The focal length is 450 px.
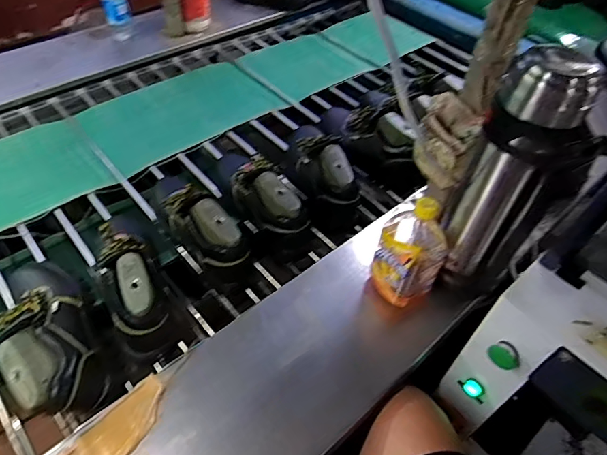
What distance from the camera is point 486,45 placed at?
64.1 centimetres

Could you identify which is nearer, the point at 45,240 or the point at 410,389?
the point at 410,389

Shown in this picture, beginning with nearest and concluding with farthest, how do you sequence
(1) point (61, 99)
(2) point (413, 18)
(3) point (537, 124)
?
(3) point (537, 124)
(1) point (61, 99)
(2) point (413, 18)

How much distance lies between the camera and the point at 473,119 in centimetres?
70.7

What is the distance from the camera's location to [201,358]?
66.4 cm

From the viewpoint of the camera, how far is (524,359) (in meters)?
0.646

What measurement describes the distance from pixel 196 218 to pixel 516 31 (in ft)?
1.774

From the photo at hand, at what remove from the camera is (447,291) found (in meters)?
0.788

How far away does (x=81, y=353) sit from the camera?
63.0cm

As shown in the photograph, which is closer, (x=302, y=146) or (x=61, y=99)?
(x=302, y=146)

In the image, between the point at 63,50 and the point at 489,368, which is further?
the point at 63,50

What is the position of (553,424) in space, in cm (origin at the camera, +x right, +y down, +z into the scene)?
(49.8, 39.3, 90.3)

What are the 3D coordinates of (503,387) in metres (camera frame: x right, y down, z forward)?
(0.308, 0.245, 0.696)

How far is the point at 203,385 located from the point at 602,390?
520 millimetres

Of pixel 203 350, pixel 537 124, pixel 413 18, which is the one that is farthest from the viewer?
pixel 413 18

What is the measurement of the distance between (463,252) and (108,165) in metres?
0.750

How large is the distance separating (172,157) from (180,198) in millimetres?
274

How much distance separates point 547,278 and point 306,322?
36.2cm

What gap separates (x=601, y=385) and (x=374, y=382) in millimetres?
303

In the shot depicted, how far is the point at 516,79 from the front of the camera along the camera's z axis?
516 mm

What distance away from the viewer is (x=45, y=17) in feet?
7.381

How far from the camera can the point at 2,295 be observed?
30.38 inches

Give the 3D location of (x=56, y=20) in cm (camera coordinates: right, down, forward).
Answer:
(-125.9, -105.9, 228.9)
